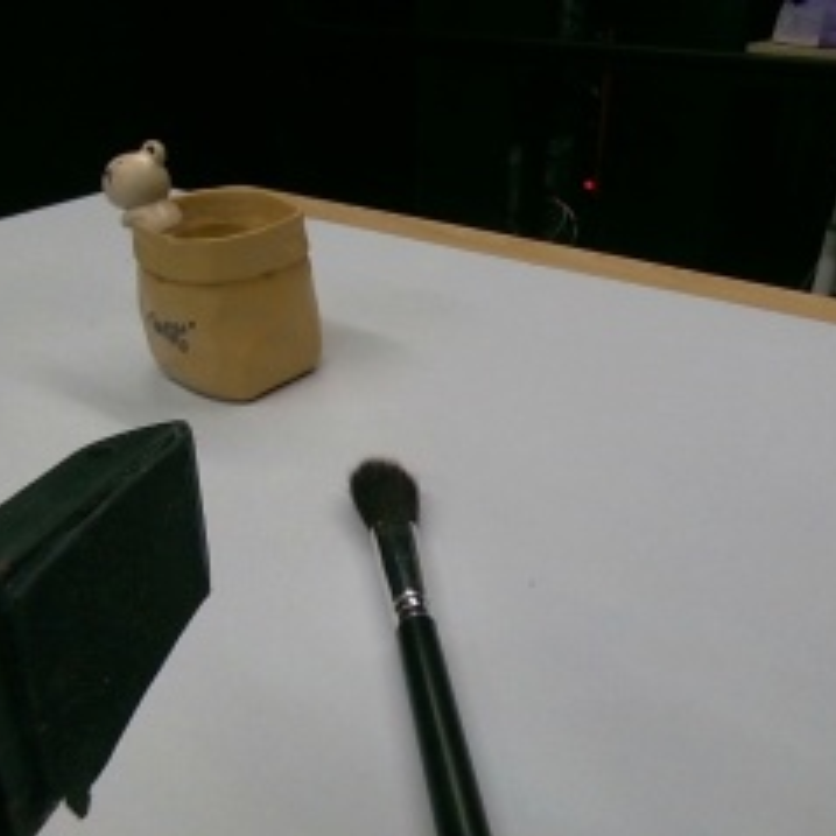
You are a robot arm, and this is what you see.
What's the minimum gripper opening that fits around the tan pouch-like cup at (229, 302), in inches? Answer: Around 3.0 inches
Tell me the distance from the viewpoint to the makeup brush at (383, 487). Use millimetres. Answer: Around 261 millimetres
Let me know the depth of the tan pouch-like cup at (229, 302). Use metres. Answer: Around 0.318 metres
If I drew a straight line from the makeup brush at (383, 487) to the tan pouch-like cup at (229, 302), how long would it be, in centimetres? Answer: Around 11.8 centimetres
